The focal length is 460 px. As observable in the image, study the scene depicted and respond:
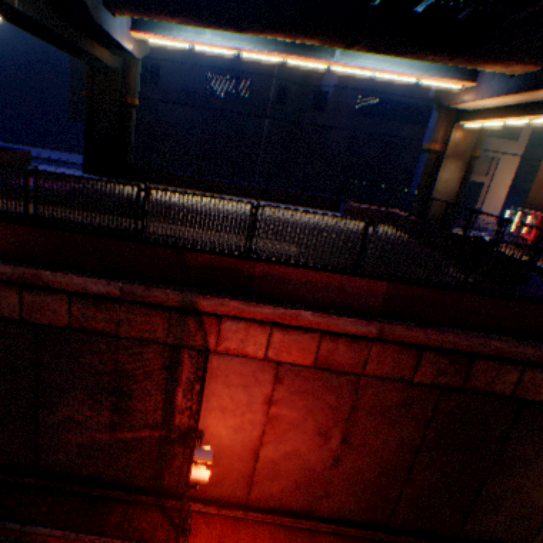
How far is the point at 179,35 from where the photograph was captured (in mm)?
24788

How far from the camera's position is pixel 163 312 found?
34.6 feet

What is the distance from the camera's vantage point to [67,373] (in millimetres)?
10792

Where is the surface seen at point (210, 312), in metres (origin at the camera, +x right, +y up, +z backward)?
(-1.43, -0.96, -10.47)

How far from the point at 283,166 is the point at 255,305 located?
35.7 metres

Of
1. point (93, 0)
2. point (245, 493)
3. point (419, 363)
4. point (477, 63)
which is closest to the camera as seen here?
point (419, 363)

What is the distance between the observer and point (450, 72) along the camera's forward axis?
86.8ft

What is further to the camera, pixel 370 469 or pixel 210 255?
pixel 370 469

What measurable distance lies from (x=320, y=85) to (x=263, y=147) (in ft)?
22.1

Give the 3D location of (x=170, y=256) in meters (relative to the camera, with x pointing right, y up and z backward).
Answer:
(-2.34, 0.32, -10.44)

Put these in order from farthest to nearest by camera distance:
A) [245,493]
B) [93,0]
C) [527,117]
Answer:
[527,117]
[93,0]
[245,493]

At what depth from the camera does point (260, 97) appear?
40735 mm

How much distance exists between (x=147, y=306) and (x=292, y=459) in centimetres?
566

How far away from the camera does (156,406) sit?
1121 cm

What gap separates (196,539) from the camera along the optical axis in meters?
10.9

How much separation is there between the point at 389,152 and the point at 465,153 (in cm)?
1188

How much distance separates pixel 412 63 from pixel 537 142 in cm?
2819

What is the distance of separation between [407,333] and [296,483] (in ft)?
16.7

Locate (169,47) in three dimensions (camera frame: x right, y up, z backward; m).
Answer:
(-8.52, 17.76, -39.17)

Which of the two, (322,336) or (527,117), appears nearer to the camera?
(322,336)

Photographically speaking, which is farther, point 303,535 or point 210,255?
point 303,535

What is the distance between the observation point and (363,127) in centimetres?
4209

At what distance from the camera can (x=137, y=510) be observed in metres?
11.4
